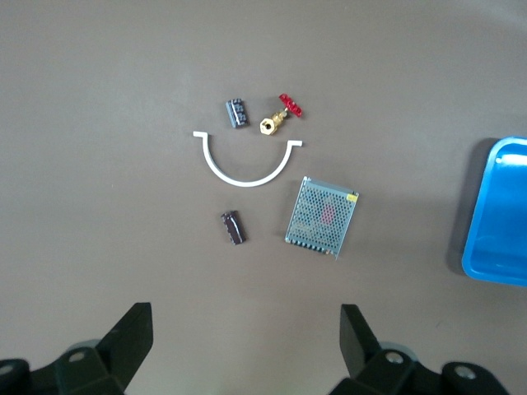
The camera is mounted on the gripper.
[request] The white arc bracket — how far ahead of the fingertips along the approach axis, in mm? No need to be exact.
[reply] 423mm
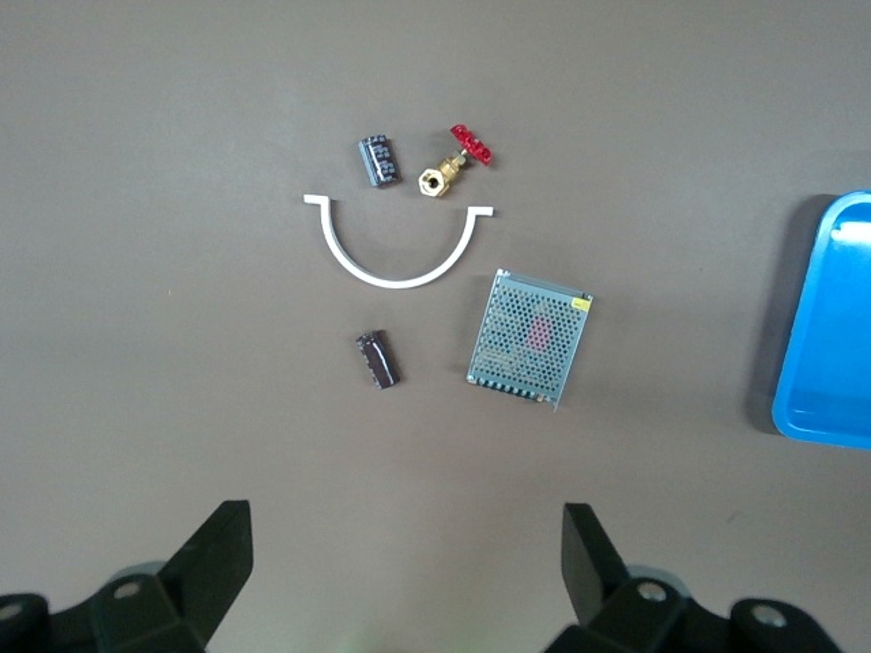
[request] The white arc bracket — how far ahead of the fingertips along the approach axis, in mm? No need to be exact.
[reply] 402mm
